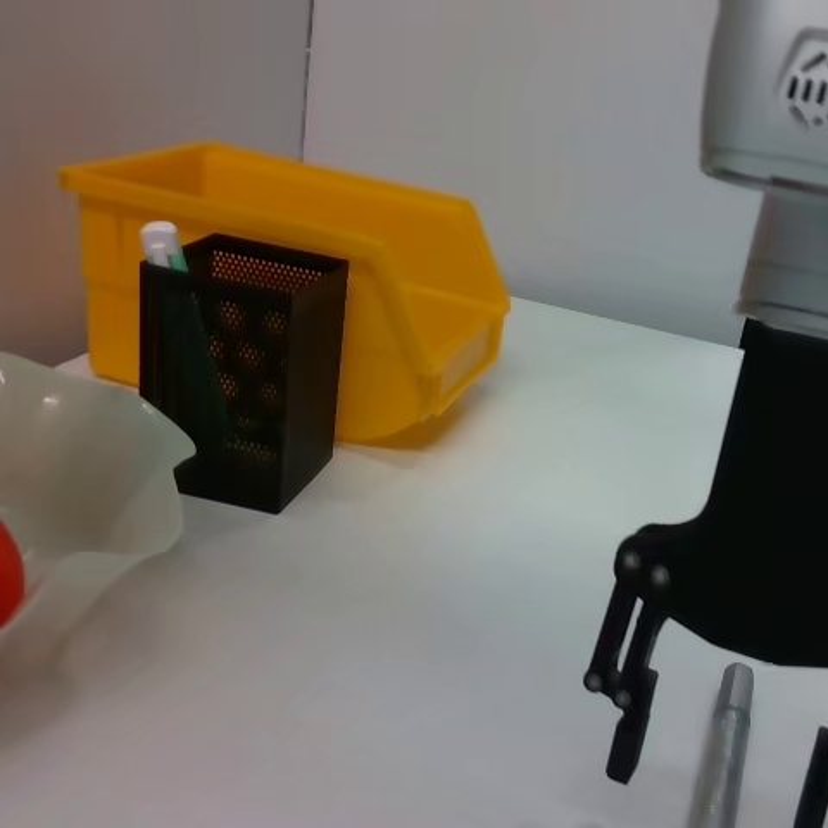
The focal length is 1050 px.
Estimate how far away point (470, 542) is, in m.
0.50
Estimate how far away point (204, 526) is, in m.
0.48
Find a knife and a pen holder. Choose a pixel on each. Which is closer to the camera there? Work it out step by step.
Knife: pixel (716, 766), depth: about 36.8 cm
Pen holder: pixel (244, 370), depth: about 47.0 cm
Compare the depths: 36.8 < 47.0
Closer: knife
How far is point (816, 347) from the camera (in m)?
0.25
